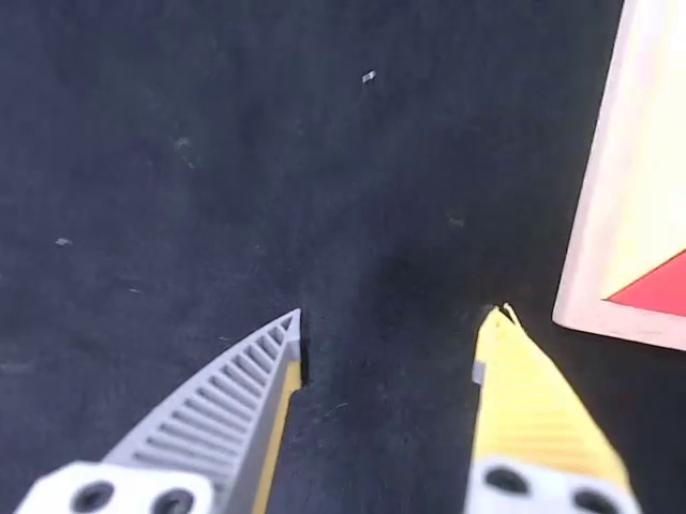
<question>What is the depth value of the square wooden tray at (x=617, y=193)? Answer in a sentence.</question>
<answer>From the look of it, the square wooden tray at (x=617, y=193) is 6.2 in from the camera.</answer>
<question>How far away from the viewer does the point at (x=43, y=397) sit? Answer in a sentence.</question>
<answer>From the viewpoint of this photo, the point at (x=43, y=397) is 7.0 in away.</answer>
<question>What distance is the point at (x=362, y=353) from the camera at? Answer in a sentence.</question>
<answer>From the viewpoint of this photo, the point at (x=362, y=353) is 6.7 in away.</answer>
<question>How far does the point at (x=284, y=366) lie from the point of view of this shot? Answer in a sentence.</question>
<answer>The point at (x=284, y=366) sits 4.4 in from the camera.</answer>
